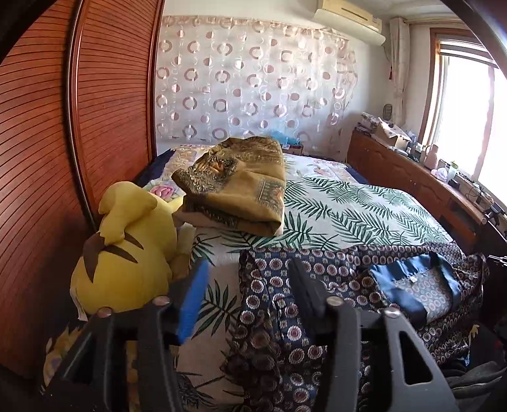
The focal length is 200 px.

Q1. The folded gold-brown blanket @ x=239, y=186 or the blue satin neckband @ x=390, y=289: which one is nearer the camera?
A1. blue satin neckband

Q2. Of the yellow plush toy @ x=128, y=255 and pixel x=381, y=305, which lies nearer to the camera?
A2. pixel x=381, y=305

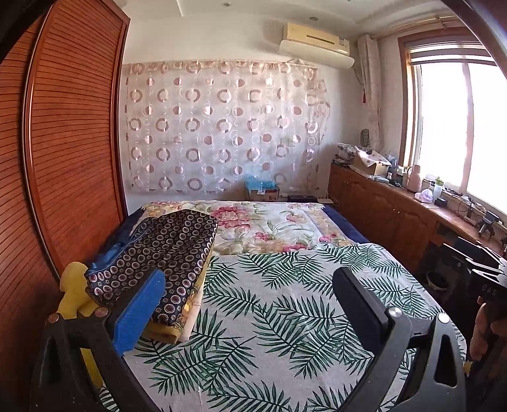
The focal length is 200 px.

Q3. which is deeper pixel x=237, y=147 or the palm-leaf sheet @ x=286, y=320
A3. pixel x=237, y=147

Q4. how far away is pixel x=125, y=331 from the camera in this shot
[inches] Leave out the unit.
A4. 2.3

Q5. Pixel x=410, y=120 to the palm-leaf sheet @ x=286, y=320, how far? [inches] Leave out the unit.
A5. 79.2

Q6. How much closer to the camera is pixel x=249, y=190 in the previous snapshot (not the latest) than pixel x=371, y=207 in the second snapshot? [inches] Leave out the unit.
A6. 48.3

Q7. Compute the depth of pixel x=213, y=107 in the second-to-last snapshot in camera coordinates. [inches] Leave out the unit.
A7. 69.7

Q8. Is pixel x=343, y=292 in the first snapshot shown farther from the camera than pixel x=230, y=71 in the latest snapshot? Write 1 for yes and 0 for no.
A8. 0

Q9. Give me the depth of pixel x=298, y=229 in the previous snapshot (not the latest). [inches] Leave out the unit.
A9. 12.6

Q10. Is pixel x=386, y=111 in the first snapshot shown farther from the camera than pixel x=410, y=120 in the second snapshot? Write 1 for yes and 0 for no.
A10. 1

